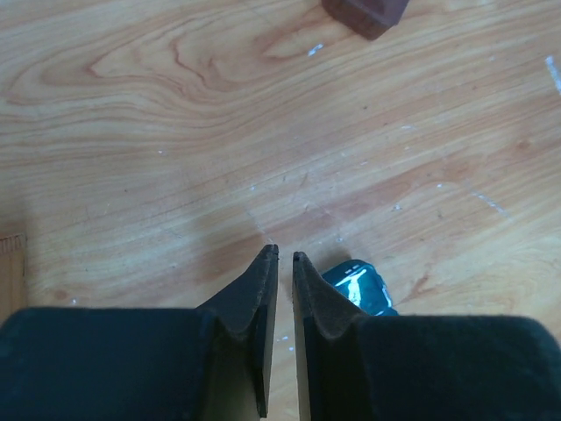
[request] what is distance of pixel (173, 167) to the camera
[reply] About 172 mm.
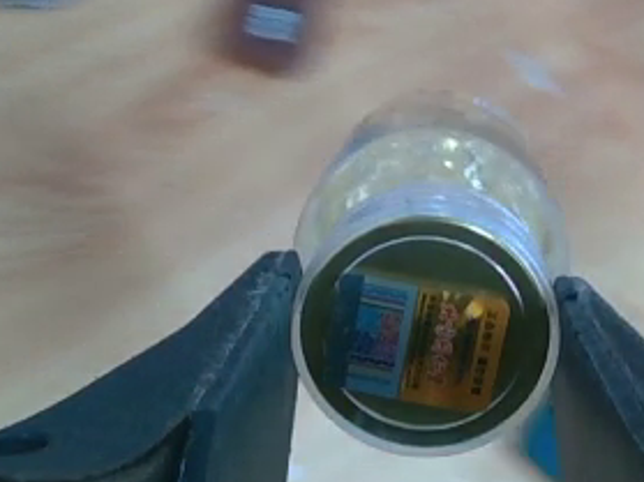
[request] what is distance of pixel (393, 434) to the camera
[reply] About 137 mm.
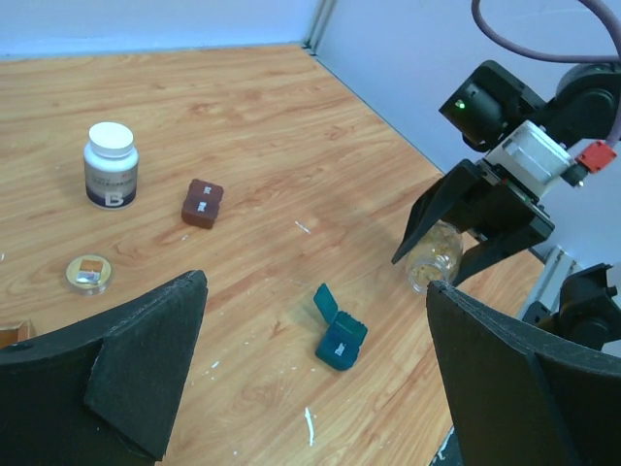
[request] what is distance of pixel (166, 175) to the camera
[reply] About 480 mm.
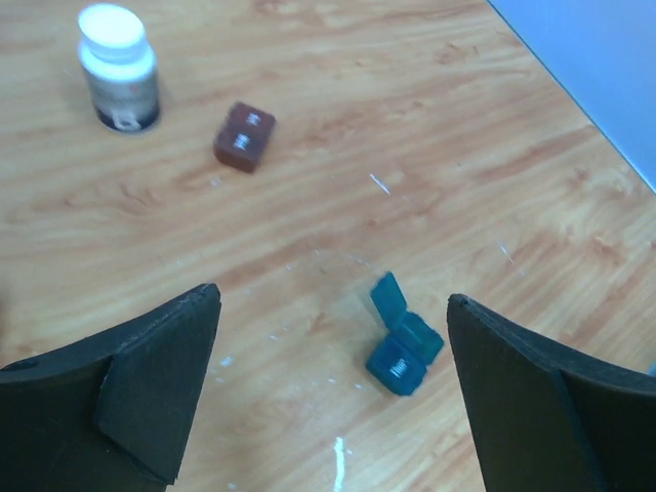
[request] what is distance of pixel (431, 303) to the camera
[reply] About 356 mm.
